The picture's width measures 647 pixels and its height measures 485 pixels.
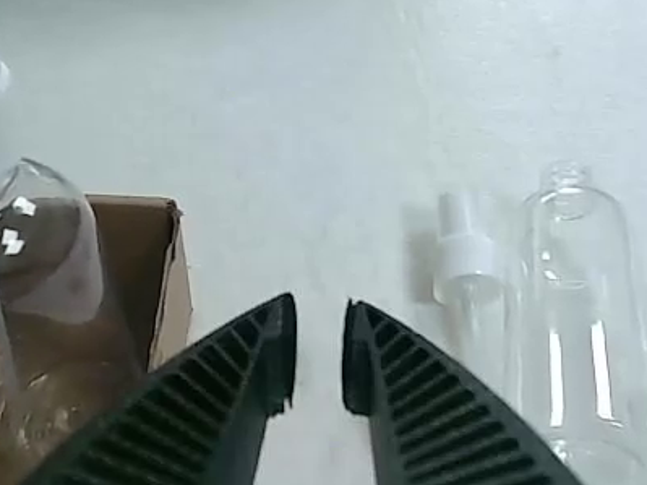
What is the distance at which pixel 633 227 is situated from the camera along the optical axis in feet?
0.912

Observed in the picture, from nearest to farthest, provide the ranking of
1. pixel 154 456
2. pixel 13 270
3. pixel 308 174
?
pixel 154 456, pixel 13 270, pixel 308 174

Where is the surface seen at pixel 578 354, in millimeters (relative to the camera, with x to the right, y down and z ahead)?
(84, 37, 241)

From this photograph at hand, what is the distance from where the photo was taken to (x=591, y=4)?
37.8 centimetres

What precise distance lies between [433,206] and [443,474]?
19.9 cm

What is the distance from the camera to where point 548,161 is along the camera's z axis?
300 mm

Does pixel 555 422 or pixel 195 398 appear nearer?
pixel 195 398

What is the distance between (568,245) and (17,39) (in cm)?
26.5

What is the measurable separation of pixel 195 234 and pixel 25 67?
131 millimetres

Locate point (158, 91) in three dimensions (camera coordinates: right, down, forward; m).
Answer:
(-0.073, -0.067, 0.323)

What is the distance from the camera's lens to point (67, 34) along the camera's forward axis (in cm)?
34.8

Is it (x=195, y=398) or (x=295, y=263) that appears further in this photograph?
(x=295, y=263)

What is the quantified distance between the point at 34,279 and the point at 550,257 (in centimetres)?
18.3

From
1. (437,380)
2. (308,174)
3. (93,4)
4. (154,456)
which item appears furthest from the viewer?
(93,4)

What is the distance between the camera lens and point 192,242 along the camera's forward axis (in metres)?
0.268

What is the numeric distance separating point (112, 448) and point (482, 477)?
0.045 m

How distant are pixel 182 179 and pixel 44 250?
0.466 ft

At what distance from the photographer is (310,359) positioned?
23.8 cm

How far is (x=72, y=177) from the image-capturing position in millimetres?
289

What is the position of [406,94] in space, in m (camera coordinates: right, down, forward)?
(0.037, -0.067, 0.326)

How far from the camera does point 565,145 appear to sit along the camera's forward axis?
1.008 ft

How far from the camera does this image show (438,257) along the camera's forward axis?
0.857 ft

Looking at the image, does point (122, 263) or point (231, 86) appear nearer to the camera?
point (122, 263)
